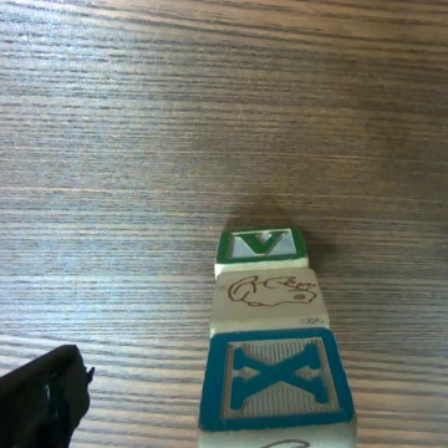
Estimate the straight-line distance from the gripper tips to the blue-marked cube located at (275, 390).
1.5 cm.
